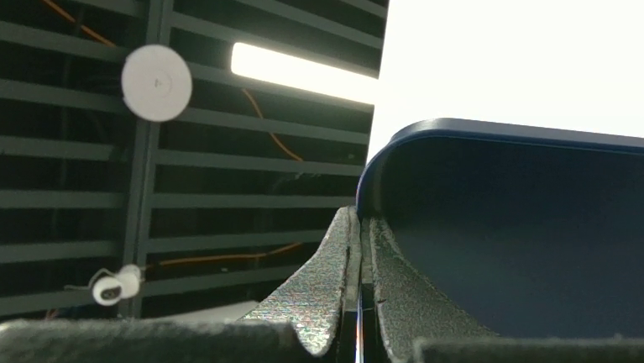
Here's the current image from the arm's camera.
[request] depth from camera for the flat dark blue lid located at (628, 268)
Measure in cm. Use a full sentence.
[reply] From the lens, the flat dark blue lid located at (628, 268) is about 14.8cm away.
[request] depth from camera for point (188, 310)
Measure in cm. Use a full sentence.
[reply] From the lens, point (188, 310) is about 233.2cm away.
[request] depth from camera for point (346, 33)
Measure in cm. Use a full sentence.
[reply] From the lens, point (346, 33) is about 263.2cm away.
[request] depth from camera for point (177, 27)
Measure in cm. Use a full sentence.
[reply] From the lens, point (177, 27) is about 206.7cm away.
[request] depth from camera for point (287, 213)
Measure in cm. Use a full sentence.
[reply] From the lens, point (287, 213) is about 264.0cm away.
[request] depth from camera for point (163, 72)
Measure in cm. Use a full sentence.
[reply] From the lens, point (163, 72) is about 195.2cm away.
